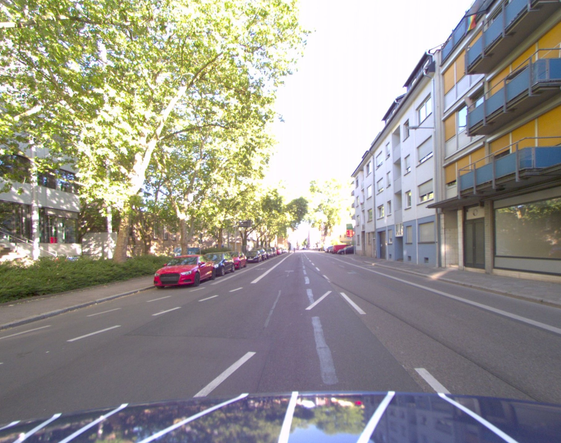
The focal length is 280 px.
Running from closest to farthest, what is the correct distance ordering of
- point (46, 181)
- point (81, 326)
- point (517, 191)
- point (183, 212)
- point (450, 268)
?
point (81, 326) < point (517, 191) < point (450, 268) < point (183, 212) < point (46, 181)

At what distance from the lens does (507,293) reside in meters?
8.53

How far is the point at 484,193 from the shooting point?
36.8 feet

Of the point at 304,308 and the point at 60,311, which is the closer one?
the point at 304,308

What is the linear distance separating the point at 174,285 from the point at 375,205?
84.5 ft

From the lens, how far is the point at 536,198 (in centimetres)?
1012

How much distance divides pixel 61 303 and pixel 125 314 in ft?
10.2

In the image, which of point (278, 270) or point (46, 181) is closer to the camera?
point (278, 270)

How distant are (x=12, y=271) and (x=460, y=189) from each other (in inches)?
703

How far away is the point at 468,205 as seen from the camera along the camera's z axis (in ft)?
46.6

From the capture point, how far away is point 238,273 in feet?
65.0

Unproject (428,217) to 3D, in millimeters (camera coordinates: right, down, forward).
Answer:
(9999, -221, 18590)

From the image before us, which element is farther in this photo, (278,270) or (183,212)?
(183,212)

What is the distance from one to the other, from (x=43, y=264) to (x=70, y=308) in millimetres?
5027

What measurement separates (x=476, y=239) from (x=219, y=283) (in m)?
13.0

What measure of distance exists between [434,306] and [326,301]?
301 centimetres

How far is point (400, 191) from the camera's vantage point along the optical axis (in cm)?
2448

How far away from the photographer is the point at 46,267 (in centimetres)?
1222

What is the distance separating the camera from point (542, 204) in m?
10.0

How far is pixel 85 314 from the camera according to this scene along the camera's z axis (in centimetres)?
849

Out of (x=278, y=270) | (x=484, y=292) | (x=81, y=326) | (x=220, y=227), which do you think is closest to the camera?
(x=81, y=326)

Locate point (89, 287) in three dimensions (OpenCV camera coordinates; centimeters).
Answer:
(-784, 278, 1203)

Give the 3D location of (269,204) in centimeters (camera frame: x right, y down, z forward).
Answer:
(-121, -211, 3767)
